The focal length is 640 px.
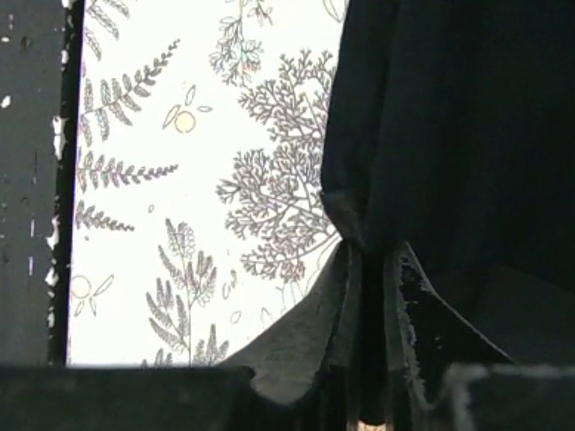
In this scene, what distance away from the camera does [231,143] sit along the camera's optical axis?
0.740ft

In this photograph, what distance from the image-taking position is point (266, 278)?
0.765ft

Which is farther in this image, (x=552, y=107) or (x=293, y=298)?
(x=293, y=298)

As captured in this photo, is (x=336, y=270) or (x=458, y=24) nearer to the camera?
(x=336, y=270)

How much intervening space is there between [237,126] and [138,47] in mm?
43

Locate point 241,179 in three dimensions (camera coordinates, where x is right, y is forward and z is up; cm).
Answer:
(-1.5, 22.7, 1.3)

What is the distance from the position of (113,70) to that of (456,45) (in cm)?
11.7

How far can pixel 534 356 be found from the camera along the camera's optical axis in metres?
0.200

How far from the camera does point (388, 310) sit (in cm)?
10.2

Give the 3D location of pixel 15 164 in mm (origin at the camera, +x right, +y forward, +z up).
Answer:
(-95, 241, 19)

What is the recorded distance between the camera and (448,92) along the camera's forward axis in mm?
199

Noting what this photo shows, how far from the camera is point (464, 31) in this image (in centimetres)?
19.6

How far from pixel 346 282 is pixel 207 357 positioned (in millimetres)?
141

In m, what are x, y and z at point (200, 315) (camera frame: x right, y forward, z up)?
(-0.030, 0.241, -0.036)

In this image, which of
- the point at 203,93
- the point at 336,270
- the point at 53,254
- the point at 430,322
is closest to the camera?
the point at 430,322

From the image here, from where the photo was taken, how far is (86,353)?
9.93 inches

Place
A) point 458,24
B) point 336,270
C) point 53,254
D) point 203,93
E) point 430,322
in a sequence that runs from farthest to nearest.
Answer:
point 53,254 > point 203,93 > point 458,24 > point 336,270 > point 430,322

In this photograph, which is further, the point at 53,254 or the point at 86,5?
the point at 53,254

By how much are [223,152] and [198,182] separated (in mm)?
14

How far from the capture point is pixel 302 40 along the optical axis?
0.214 metres

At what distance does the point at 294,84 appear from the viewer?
21.7 cm
